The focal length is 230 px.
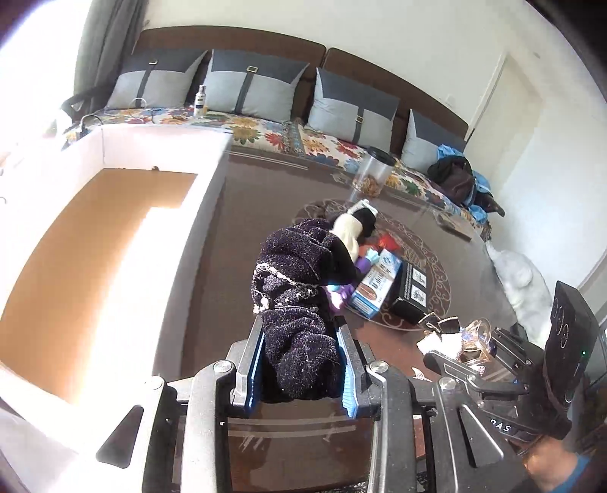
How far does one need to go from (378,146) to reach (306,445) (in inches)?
58.69

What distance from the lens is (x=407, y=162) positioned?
134.8 centimetres

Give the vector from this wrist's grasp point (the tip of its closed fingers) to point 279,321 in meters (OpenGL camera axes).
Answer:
(-0.008, 0.008, 0.025)

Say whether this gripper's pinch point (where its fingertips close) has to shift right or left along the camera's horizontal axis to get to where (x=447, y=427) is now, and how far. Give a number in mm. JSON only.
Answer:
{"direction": "right", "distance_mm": 46}

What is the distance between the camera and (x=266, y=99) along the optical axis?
102.1cm

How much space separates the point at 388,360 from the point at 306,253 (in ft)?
0.761

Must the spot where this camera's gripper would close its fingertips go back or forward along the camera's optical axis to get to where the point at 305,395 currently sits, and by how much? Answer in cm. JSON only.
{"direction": "back", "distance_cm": 4.5}

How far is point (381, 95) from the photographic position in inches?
44.68

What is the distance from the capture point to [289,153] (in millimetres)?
817

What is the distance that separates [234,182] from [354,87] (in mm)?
1185

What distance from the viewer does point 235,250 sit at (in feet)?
1.066

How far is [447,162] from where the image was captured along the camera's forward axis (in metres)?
1.211

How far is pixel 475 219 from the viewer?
3.864 ft

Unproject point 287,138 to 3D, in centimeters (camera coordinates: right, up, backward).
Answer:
(-4.5, 54.8, -92.7)

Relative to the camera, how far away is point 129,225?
285mm

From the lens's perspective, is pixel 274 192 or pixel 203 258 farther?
pixel 274 192

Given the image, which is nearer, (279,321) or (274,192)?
(279,321)

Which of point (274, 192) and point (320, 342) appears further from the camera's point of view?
point (274, 192)

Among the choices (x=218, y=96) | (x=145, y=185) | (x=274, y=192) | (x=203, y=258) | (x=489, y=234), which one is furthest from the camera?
(x=489, y=234)

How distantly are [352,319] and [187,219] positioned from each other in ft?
0.781

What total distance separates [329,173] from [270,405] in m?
0.587

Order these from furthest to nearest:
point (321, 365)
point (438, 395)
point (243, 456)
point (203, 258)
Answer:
point (203, 258) → point (243, 456) → point (321, 365) → point (438, 395)

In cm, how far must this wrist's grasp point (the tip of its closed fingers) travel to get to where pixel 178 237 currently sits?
12.5

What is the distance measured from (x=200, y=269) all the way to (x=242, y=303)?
0.074 meters

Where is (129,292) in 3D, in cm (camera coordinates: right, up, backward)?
(-20.1, -3.5, -22.4)

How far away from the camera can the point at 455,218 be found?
2.458 ft

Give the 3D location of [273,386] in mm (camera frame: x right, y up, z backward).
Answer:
(-11, -54, -91)
